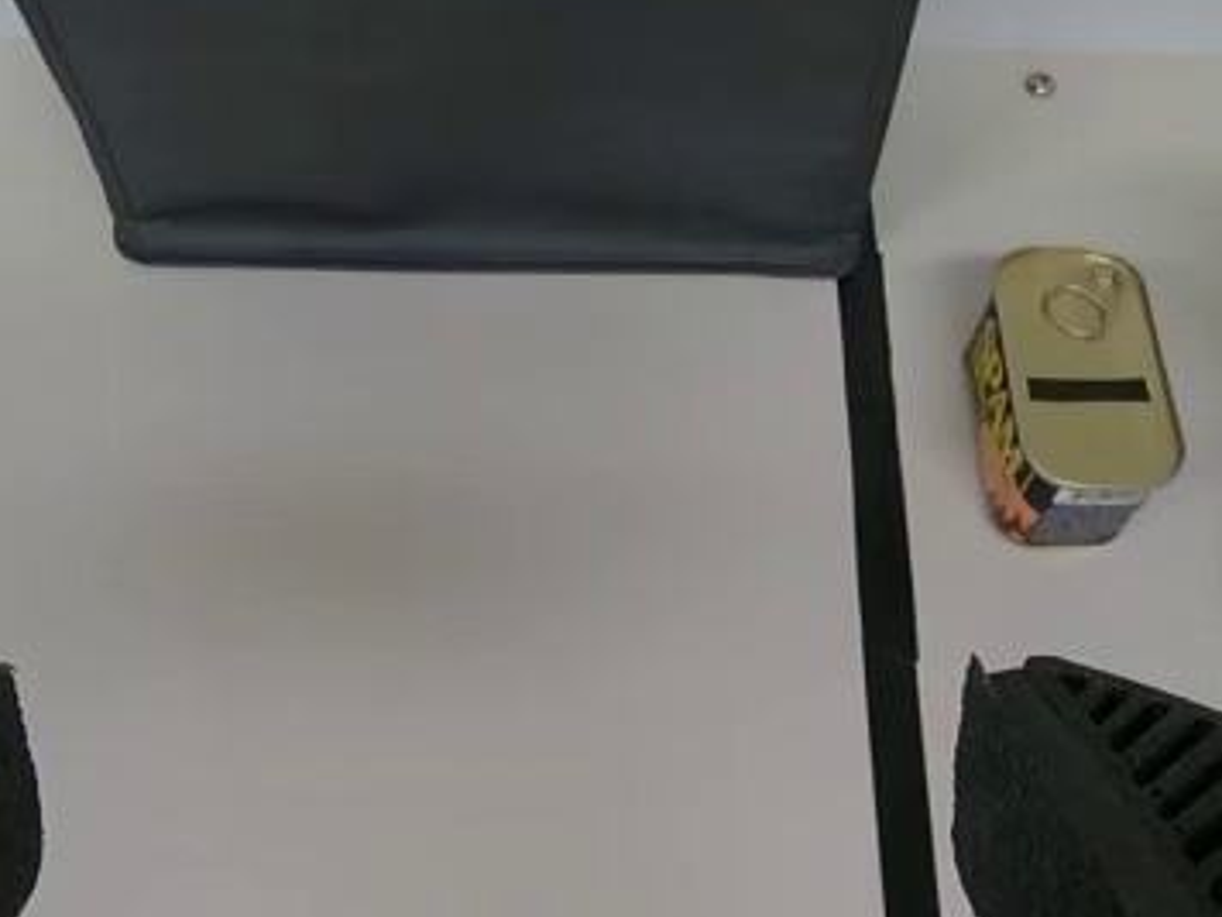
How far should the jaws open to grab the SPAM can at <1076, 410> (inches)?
roughly 2.5 in

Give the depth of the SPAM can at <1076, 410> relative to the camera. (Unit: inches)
The SPAM can at <1076, 410> sits about 18.1 in away.

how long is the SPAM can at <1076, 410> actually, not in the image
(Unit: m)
0.109 m.

